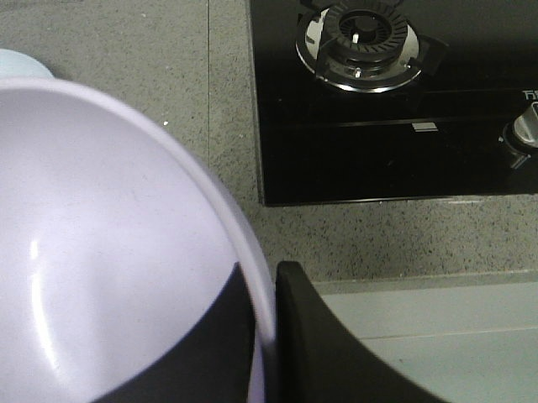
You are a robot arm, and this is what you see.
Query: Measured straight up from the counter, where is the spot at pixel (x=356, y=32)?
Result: It's 3.2 centimeters up.
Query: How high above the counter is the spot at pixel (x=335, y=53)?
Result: Its height is 2.4 centimeters.
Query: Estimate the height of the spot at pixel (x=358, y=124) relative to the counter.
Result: Its height is 0.0 centimeters.
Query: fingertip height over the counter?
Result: The tips are 26.4 centimeters up.
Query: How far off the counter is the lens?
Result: The camera is at 38.2 centimeters.
